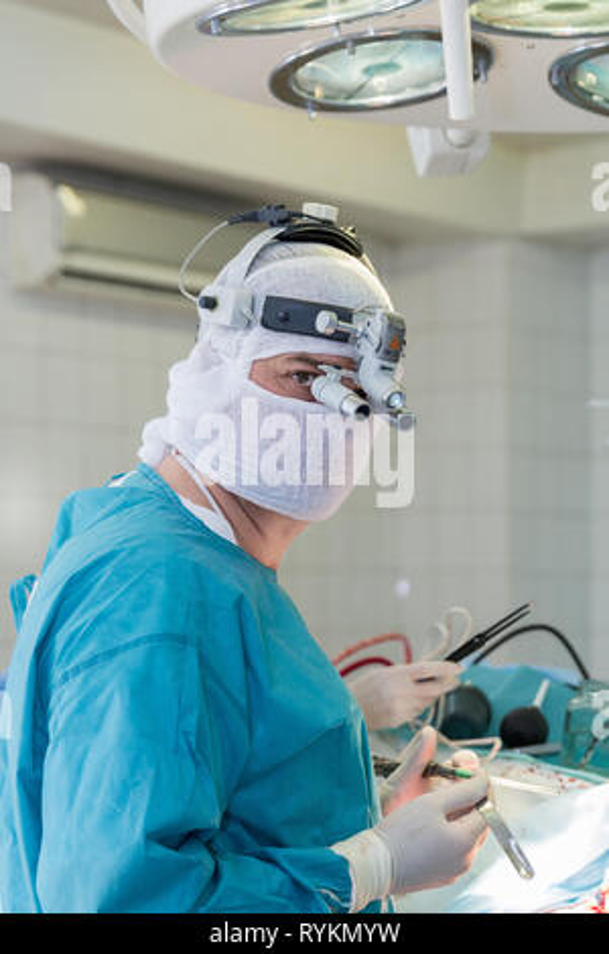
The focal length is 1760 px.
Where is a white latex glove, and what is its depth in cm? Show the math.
Location: (417, 843)
Endpoints: (354, 886), (488, 790)
Size in pixels = √((488 - 354)² + (886 - 790)²) = 165 px
Actual size ≈ 16.8 cm
Depth = focal length × actual size / size in pixels = 1760 × 16.8 / 165 = 179.2 cm
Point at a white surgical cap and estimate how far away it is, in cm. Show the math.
Location: (256, 342)
Endpoints: (141, 447), (348, 254)
Size in pixels = √((348 - 141)² + (447 - 254)²) = 283 px
Actual size ≈ 30.4 cm
Depth = focal length × actual size / size in pixels = 1760 × 30.4 / 283 = 189.1 cm
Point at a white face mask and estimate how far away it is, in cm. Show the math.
Location: (285, 453)
Endpoints: (197, 433), (364, 469)
Size in pixels = √((364 - 197)² + (469 - 433)²) = 171 px
Actual size ≈ 18.1 cm
Depth = focal length × actual size / size in pixels = 1760 × 18.1 / 171 = 186.3 cm
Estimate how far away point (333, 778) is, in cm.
181.1
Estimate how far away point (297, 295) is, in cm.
187.3
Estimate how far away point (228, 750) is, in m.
1.702
